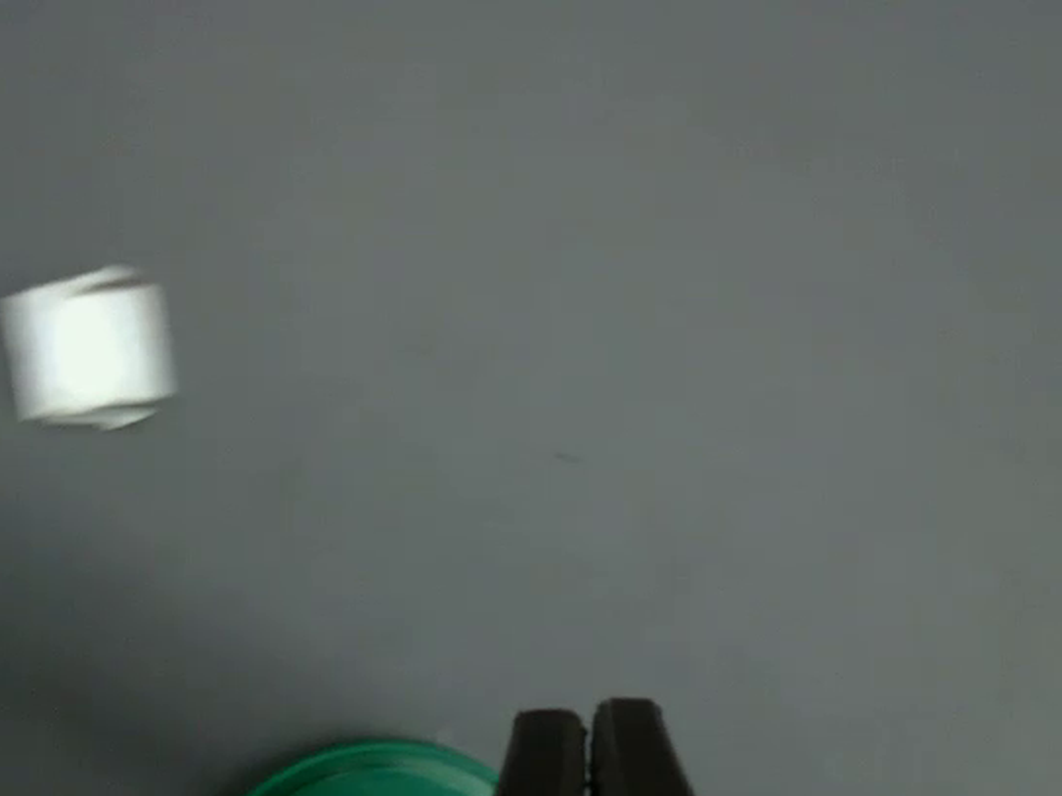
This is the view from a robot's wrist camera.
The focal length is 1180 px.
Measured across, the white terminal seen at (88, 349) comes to 3 cm.
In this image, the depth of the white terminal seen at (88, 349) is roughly 24 cm.
